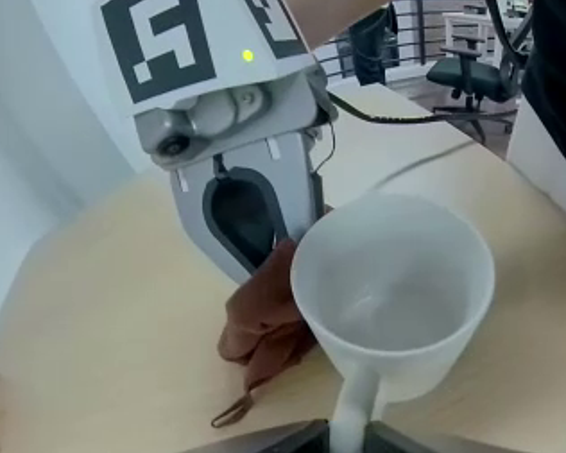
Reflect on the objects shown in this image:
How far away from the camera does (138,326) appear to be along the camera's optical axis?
0.272 metres

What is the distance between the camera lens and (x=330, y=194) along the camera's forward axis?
339 mm

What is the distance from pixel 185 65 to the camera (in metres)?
0.110

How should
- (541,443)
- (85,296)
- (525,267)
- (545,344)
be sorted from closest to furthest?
1. (541,443)
2. (545,344)
3. (525,267)
4. (85,296)

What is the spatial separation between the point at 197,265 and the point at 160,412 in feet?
0.537

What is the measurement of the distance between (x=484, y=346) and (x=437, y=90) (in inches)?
128.85

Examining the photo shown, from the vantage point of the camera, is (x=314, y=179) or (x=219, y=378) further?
(x=219, y=378)

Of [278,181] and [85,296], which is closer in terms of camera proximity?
[278,181]

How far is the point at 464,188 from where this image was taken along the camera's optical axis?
26.7cm

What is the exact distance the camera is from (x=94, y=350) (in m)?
0.271

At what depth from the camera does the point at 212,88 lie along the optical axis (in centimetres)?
11.1

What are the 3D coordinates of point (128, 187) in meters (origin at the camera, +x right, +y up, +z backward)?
(-0.355, 0.098, -0.611)

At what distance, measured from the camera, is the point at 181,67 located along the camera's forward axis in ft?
0.362

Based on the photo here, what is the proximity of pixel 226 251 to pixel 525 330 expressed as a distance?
0.723ft

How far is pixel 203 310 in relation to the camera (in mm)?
256

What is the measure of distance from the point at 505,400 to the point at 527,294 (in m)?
0.089

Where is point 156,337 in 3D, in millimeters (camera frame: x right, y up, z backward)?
(-130, -105, -251)

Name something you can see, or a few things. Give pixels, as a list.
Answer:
- mug (391, 298)
